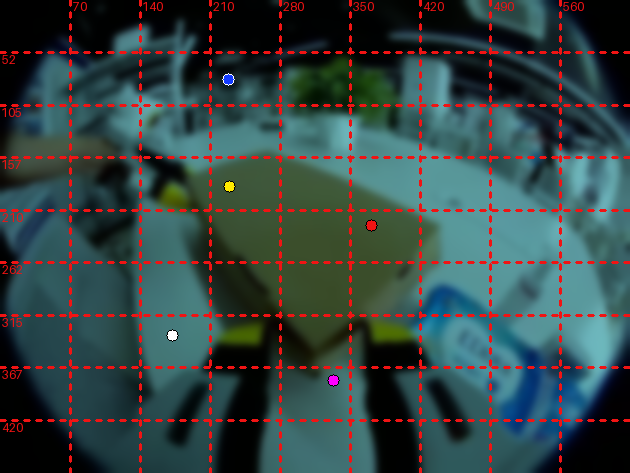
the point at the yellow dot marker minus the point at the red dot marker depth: 6.1 cm
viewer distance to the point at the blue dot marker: 504.0 cm
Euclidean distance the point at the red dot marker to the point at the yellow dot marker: 16.1 cm
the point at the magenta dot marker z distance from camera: 14.4 cm
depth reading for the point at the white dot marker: 16.2 cm
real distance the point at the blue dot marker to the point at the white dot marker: 763.7 cm
